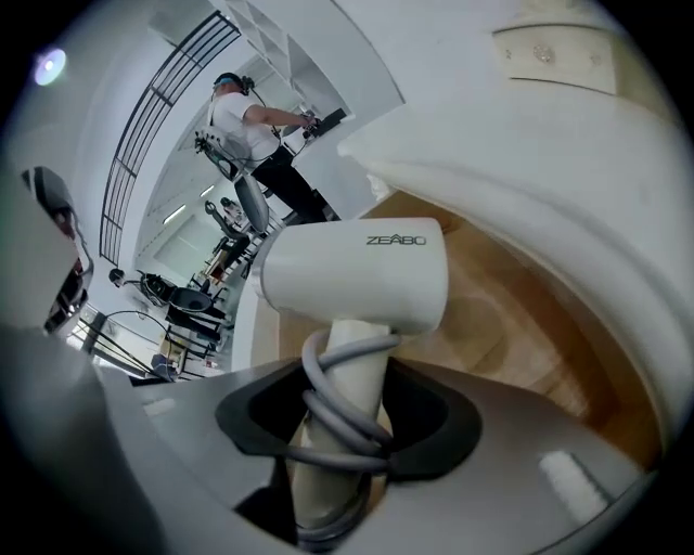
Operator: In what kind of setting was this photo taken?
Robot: An indoor room with white walls
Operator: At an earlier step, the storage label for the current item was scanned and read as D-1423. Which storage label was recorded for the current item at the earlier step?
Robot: The recorded storage label was D-1423.
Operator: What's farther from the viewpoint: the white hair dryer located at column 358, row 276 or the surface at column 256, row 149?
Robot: Measured from the camera, the farther of the white hair dryer located at column 358, row 276 and the surface at column 256, row 149 is the surface at column 256, row 149.
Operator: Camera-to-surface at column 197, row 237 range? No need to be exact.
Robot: The depth of the surface at column 197, row 237 is 3.43 metres.
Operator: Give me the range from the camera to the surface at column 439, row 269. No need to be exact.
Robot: The z-distance from the camera to the surface at column 439, row 269 is 0.07 metres.
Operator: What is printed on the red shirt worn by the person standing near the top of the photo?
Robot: The shirt worn by that person is white, not red.
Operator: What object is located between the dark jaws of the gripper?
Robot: A white hair dryer
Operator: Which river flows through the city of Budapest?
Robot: The Danube flows through Budapest.
